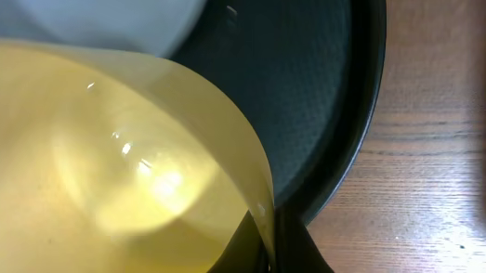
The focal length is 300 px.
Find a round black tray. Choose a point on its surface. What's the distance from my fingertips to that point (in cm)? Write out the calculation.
Where the fingertips would meet: at (270, 216), depth: about 9.5 cm
Round black tray: at (285, 45), depth: about 18.8 cm
Ahead = object depth - fingertip depth = 18.8 - 9.5 = 9.3 cm
Right of the fingertips: about 0.9 cm
Down from the fingertips: about -7.3 cm
Distance = sqrt(ahead^2 + right^2 + down^2) = sqrt(9.3^2 + 0.9^2 + (-7.3)^2) = 11.9 cm
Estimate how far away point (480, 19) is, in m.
0.17
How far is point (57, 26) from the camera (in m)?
0.21
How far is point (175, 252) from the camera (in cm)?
11.9
